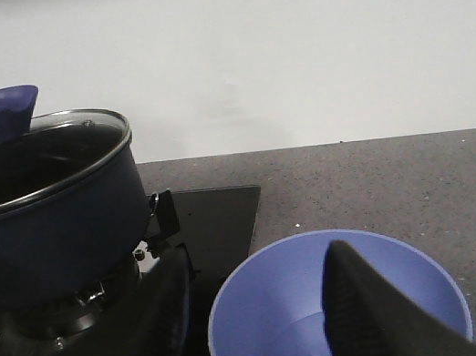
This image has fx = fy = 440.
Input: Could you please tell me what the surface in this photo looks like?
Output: It is a dark, speckled countertop in front of a plain white wall.
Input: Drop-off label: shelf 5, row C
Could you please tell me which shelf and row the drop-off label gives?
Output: Shelf 5, row C
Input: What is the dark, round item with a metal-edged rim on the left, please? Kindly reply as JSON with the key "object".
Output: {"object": "pot with a lid"}
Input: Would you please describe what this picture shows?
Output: A dark lidded pot stands on the left beside a round, blue-purple dish on a speckled countertop, with blurred dark gripper fingers in the foreground.
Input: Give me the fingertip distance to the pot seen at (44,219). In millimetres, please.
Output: 229 mm
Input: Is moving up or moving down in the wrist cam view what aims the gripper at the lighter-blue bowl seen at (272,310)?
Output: down
